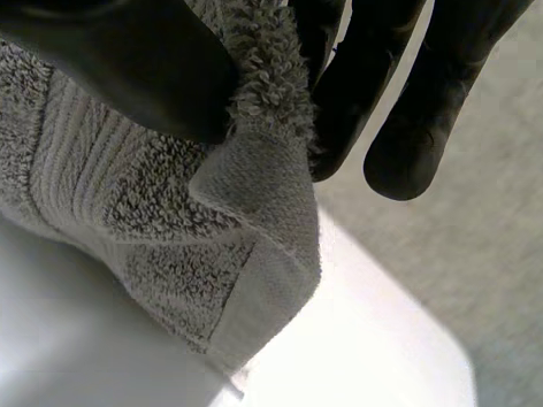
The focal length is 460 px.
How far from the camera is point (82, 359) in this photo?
0.910 ft

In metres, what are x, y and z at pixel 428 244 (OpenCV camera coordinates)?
(0.245, 0.064, 0.717)

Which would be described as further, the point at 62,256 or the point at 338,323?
the point at 338,323

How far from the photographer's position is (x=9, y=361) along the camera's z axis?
9.74 inches

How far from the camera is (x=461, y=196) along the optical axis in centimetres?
68.4

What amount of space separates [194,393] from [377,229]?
48.7cm

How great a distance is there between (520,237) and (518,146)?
13.3cm

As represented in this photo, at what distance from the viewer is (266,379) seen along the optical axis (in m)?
0.37

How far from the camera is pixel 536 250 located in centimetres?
66.7

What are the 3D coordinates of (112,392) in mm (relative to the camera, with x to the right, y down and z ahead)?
(-98, 117, 275)

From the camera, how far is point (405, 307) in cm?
68.8

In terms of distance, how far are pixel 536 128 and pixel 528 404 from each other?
43.1 centimetres

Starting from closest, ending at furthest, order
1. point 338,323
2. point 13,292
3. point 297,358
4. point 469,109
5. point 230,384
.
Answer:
point 13,292, point 230,384, point 297,358, point 338,323, point 469,109

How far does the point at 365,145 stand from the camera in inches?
28.09

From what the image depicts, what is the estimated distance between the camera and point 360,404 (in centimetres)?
43.7

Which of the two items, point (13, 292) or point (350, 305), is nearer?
point (13, 292)

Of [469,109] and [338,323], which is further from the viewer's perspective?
[469,109]

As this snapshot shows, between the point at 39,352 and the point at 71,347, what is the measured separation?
0.02 metres

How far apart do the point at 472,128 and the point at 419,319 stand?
294mm

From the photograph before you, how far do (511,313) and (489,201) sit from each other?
17.8cm

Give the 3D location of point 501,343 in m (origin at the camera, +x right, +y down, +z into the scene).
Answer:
(0.357, 0.218, 0.714)

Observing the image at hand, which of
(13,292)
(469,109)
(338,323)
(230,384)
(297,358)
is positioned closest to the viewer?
(13,292)

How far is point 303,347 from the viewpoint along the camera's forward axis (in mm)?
439
